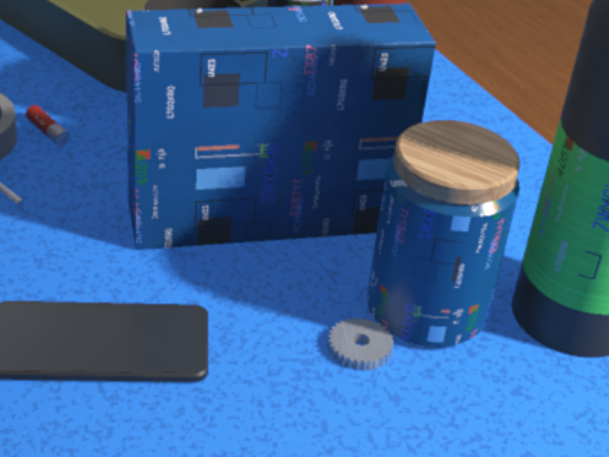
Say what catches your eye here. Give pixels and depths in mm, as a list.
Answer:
- phone (96, 342): 711 mm
- gear (358, 353): 725 mm
- jar (441, 232): 683 mm

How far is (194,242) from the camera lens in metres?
0.81

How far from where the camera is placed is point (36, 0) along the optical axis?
101.1 centimetres

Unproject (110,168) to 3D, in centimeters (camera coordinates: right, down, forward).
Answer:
(-15.7, -4.9, 88.4)

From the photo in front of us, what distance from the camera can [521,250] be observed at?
33.23 inches

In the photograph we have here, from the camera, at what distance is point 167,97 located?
73.0 cm

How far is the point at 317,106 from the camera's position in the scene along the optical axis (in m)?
0.76

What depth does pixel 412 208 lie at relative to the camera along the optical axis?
26.93 inches

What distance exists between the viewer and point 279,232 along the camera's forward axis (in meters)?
0.82

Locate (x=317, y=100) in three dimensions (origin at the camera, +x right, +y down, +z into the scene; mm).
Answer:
(9, -89, 758)

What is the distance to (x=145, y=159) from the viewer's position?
2.481 ft
